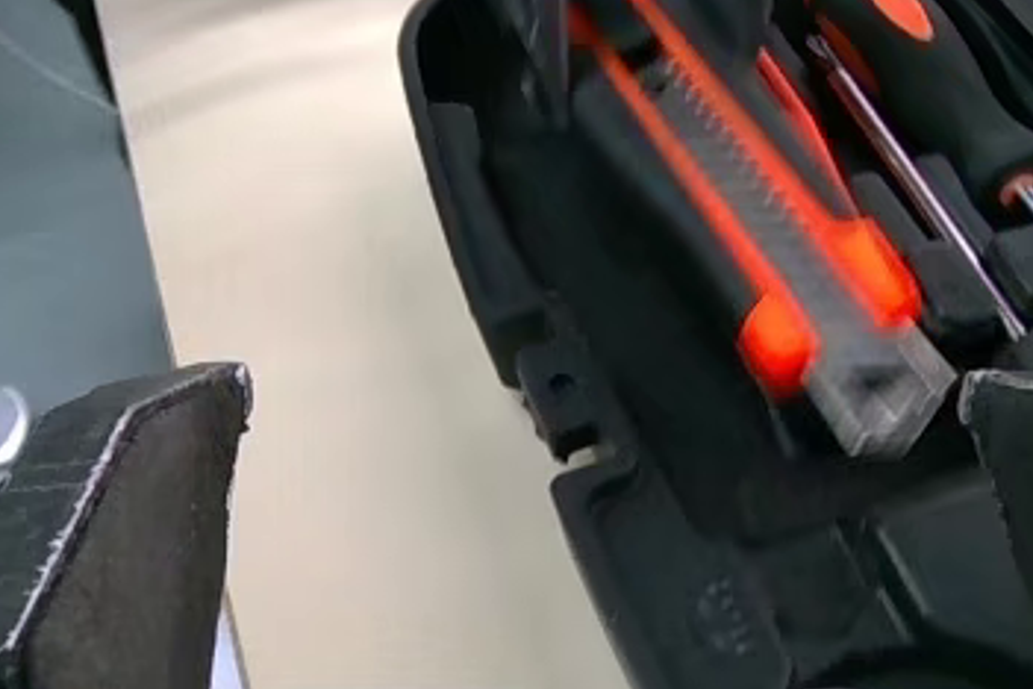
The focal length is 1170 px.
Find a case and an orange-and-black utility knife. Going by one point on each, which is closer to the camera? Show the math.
Case: at (763, 566), depth ≈ 19.9 cm
Orange-and-black utility knife: at (704, 131), depth ≈ 23.0 cm
Compare the depths: 19.9 < 23.0
Answer: case
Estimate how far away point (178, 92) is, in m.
0.296
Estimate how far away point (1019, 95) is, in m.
0.255
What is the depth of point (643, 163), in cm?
23.4
